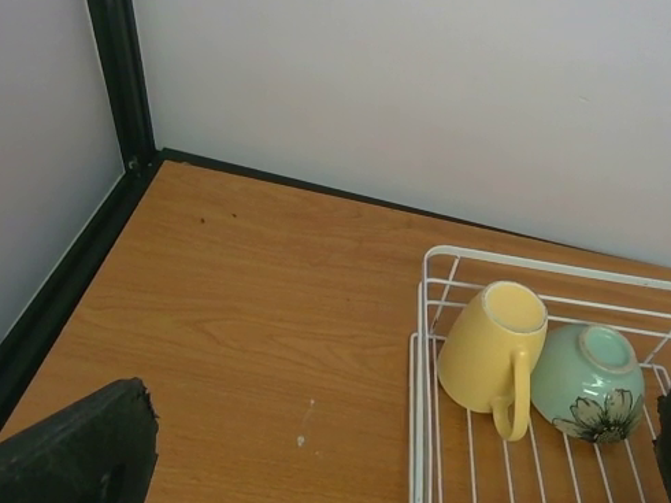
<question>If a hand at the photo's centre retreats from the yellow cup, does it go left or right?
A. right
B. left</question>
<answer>B</answer>
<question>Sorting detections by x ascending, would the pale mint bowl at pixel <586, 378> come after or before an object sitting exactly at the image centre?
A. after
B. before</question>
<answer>A</answer>
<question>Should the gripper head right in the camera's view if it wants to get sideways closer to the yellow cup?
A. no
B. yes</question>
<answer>B</answer>
